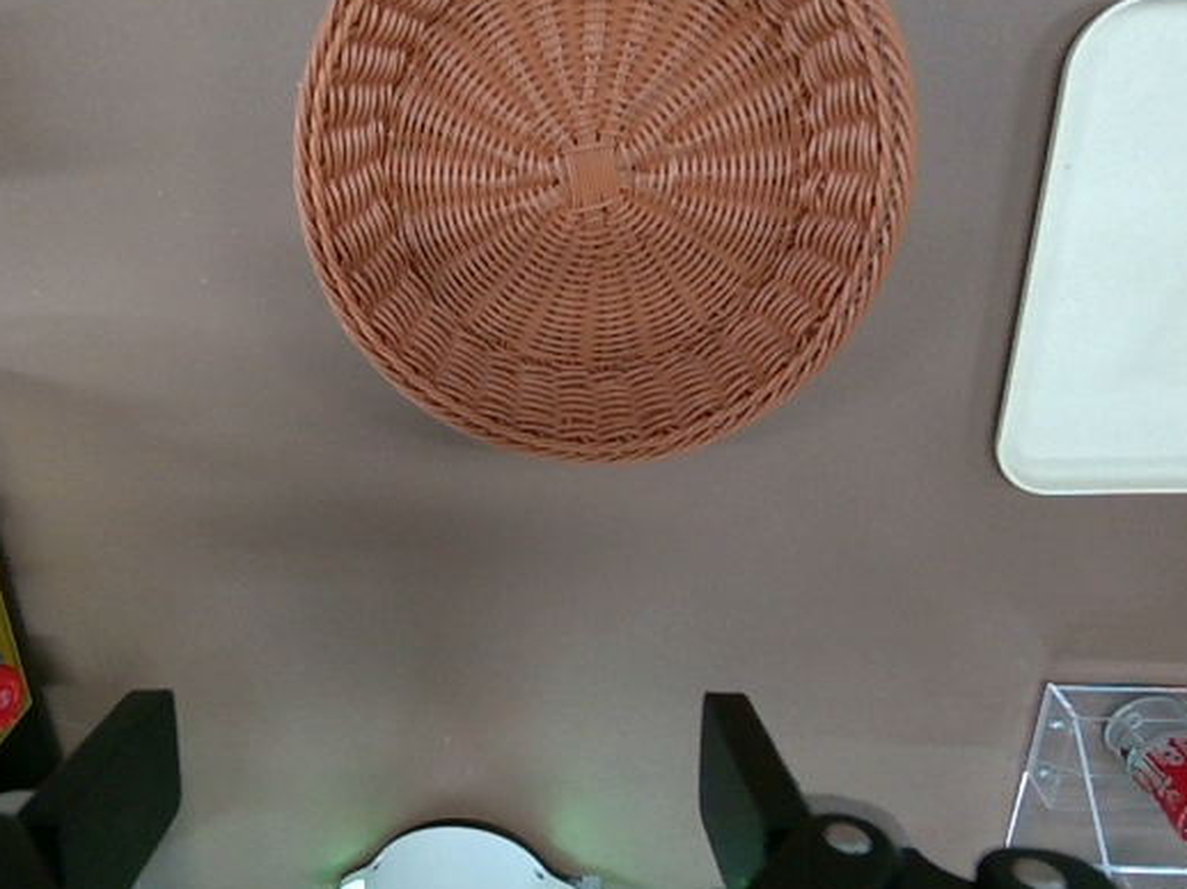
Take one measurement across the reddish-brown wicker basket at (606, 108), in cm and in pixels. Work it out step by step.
True span ≈ 28.7 cm
Opposite edges: (296, 159), (910, 159)
Span in the image = 910 − 296 = 614 px
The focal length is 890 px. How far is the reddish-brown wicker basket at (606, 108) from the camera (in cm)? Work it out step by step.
Distance = focal length × true span ÷ span in the image = 890 × 28.7 ÷ 614 = 41.6 cm
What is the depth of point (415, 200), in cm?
47.7
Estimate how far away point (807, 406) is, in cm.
51.8
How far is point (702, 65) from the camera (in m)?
0.44
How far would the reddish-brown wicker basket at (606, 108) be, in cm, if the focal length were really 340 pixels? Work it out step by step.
Distance = focal length × true span ÷ span in the image = 340 × 28.7 ÷ 614 = 15.9 cm
